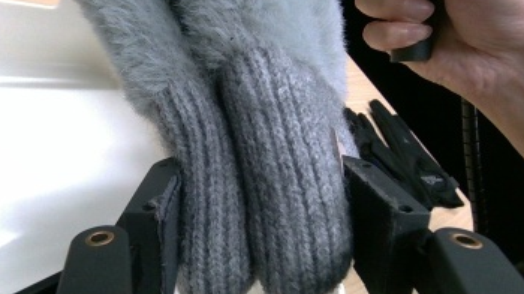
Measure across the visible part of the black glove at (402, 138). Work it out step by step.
Physical size ≈ 21.6 cm
Endpoints: (374, 101), (454, 206)
Size in the image = sqrt((454 - 374)^2 + (206 - 101)^2) = 132 px
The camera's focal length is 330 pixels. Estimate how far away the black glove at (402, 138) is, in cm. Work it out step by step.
Depth = focal length * physical size / size in the image = 330 * 21.6 / 132 = 54.0 cm
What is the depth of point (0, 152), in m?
0.21
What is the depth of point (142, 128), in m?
0.28
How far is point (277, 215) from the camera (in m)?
0.08
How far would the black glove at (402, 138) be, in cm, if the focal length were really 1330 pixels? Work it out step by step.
Depth = focal length * physical size / size in the image = 1330 * 21.6 / 132 = 217.6 cm
